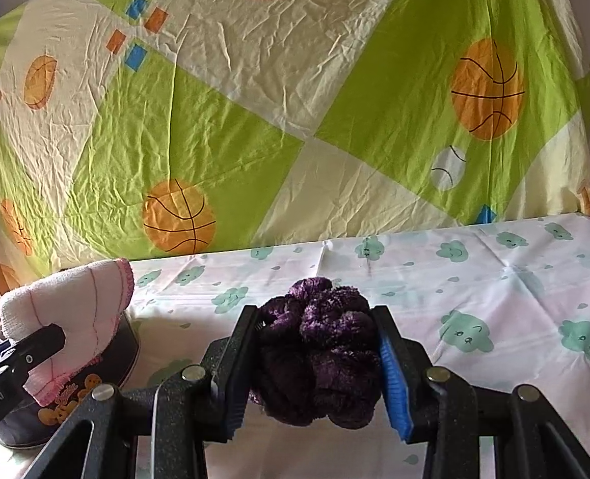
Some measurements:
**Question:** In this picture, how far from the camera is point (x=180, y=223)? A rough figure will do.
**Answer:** Approx. 52 cm.

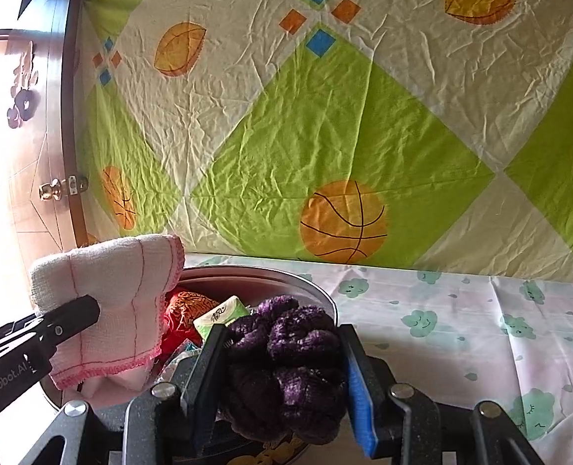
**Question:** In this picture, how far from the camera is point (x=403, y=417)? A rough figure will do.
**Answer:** Approx. 6 cm.

